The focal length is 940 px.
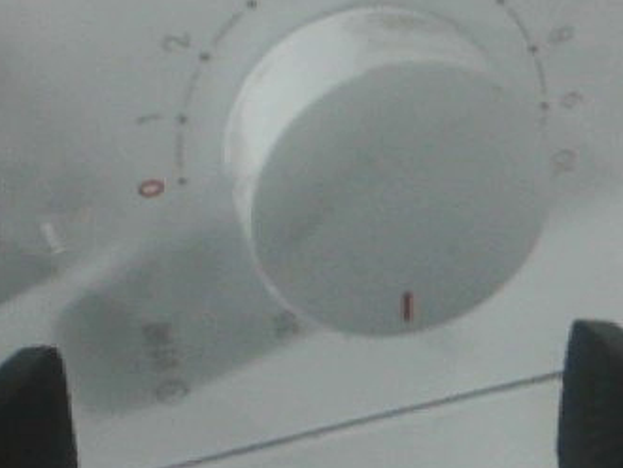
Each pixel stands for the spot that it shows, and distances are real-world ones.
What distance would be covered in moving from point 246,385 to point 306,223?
0.038 m

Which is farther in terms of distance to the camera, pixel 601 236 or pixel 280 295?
pixel 601 236

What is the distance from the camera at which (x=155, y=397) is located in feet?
0.439

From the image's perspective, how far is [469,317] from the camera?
0.136 meters

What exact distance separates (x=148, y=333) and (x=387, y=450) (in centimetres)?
4.3

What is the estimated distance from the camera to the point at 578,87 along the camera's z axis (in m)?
0.121

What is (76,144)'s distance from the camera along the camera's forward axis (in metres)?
0.113

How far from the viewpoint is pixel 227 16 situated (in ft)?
0.354

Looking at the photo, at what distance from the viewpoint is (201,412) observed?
0.136 m

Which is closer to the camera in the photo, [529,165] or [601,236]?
[529,165]

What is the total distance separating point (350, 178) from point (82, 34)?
0.035 m

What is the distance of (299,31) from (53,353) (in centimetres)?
4.7

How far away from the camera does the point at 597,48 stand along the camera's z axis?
11.8 cm

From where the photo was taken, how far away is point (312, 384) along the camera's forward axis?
0.137 metres

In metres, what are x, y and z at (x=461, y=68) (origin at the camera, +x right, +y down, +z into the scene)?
(0.016, -0.018, 0.100)

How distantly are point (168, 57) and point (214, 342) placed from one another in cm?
4.1

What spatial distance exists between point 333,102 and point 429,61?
11mm

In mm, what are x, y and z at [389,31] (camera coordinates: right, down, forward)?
(9, -23, 104)

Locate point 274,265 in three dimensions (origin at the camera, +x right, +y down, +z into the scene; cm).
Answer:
(-0.4, 0.4, 10.8)

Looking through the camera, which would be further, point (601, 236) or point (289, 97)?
point (601, 236)

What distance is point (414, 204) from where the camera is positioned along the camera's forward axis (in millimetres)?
107
